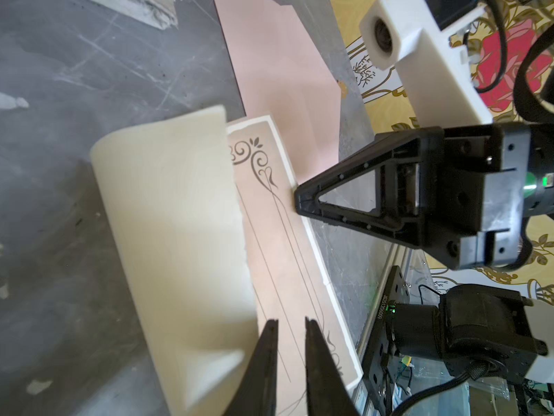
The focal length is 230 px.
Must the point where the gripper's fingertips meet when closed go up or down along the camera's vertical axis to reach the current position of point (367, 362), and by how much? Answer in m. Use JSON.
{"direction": "down", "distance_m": 0.120}

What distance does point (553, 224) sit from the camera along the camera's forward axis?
1.398ft

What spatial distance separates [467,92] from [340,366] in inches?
8.88

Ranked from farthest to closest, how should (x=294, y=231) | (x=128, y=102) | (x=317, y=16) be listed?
(x=317, y=16), (x=294, y=231), (x=128, y=102)

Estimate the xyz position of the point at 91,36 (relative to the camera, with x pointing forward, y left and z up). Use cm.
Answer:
(13.3, 10.4, 9.0)

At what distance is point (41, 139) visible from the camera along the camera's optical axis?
112mm

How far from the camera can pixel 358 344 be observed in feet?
0.909

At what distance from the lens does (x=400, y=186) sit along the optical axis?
0.130m

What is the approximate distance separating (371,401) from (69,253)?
1.045 ft

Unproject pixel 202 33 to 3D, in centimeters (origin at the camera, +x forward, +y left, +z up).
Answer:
(19.1, 6.1, 13.5)

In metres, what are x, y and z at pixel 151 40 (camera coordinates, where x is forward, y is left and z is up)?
(0.158, 0.084, 0.106)

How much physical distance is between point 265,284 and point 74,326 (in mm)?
109

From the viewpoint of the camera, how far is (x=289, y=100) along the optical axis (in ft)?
0.870

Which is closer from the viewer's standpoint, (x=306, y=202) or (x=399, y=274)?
(x=306, y=202)

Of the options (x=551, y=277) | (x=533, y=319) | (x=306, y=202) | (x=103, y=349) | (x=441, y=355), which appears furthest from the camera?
(x=551, y=277)

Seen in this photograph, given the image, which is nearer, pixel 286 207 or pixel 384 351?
pixel 286 207

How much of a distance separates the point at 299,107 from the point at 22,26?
224mm

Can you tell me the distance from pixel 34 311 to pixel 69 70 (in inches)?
4.27

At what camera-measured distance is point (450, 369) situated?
26.3 centimetres

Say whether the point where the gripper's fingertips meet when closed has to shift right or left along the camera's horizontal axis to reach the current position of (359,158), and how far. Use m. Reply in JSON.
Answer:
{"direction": "right", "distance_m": 0.046}

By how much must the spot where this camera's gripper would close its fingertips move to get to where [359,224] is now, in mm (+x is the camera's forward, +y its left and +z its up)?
(56, -51, 38)

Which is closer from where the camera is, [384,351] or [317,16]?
[384,351]

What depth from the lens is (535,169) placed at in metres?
0.111

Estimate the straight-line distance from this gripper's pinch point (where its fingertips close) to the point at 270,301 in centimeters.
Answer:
8.8

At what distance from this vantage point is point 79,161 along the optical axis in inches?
4.74

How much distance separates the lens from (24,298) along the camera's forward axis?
100mm

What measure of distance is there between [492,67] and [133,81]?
0.562 meters
